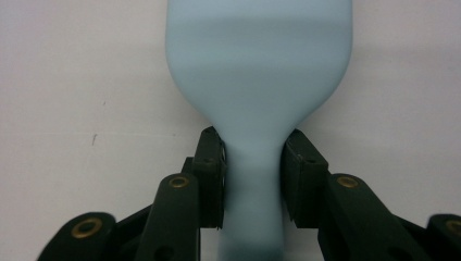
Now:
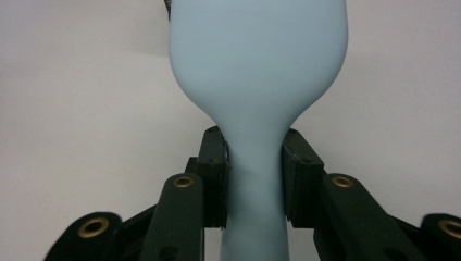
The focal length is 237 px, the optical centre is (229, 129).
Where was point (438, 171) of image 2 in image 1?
[377, 21]
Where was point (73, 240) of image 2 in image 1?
on the gripper
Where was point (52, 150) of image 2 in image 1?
out of view
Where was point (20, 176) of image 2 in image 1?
out of view
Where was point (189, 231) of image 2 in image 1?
on the gripper
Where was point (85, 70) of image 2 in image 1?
out of view
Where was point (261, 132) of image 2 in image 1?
moved
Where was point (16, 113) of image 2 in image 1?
out of view
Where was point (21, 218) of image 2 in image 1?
out of view
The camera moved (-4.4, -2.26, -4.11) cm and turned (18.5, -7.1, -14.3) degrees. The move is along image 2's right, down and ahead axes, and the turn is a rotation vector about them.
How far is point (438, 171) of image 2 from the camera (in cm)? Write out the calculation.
Same point in image 1: (377, 21)
Lens distortion: small
Corrected for the turn = (377, 21) rotated by (-18.5, 7.1, 14.3) degrees = (423, 141)
Disparity in y = 141 − 171 = -30 px
Pixels from centre = 141 − 129 = 12 px
Depth = (focal length × move down − pixels from centre × move ahead) ÷ disparity = (237 × (-2.26) − 12 × (-4.11)) ÷ (-30) = (-535.62 − (-49.32)) ÷ (-30) = -486.3 ÷ (-30) = 16.2 cm
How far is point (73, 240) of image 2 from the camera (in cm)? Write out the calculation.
Same point in image 1: it moves with the camera, so can't triangulate
Estimated depth ≈ 5.0 cm
